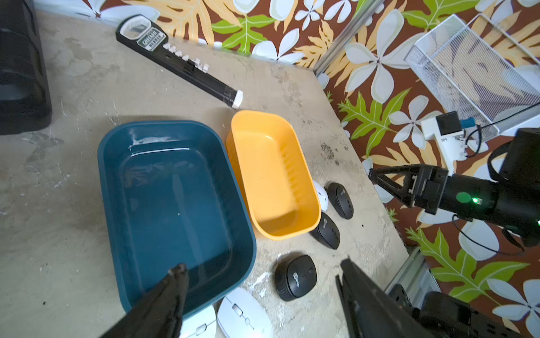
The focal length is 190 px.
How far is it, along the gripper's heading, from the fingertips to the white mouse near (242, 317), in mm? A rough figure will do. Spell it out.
eighty-seven millimetres

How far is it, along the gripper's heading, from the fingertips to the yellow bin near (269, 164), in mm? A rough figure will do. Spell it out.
three hundred thirty-two millimetres

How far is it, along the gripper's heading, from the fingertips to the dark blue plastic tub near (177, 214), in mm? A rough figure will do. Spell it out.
one hundred seventy-four millimetres

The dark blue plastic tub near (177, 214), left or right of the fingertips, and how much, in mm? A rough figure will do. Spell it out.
left: one hundred forty-four millimetres

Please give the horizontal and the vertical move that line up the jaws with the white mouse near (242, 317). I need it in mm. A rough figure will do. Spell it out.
left: thirty-six millimetres / down: two hundred fifteen millimetres

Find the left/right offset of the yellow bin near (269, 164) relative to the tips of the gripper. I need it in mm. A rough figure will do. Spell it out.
right: two millimetres

